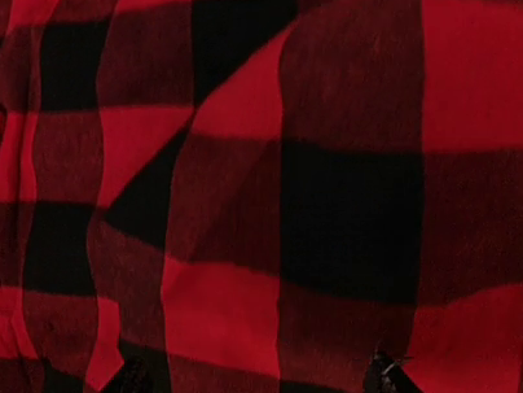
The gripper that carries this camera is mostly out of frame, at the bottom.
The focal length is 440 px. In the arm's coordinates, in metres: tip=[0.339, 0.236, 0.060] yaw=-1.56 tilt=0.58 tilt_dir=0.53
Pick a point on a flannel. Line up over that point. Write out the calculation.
Flannel: at (244, 116)
Spot straight below the gripper: (292, 327)
Error right in the image ≈ -0.016 m
Error up in the image ≈ 0.065 m
Image right, in the arm's axes = (cos(yaw), sin(yaw)) = (cos(-1.56), sin(-1.56)) = (0.011, -1.000)
Image up, in the arm's axes = (-sin(yaw), cos(yaw)) = (1.000, 0.011)
Move = error right · image right + error up · image up = -0.016 · (0.011, -1.000) + 0.065 · (1.000, 0.011) = (0.065, 0.017) m
Goal = tip + move = (0.339, 0.236) + (0.065, 0.017) = (0.404, 0.253) m
Distance to move = √(0.065² + 0.017²) = 0.067 m
Lined up before moving (within 0.02 m)? 0.067 ≥ 0.02, so no
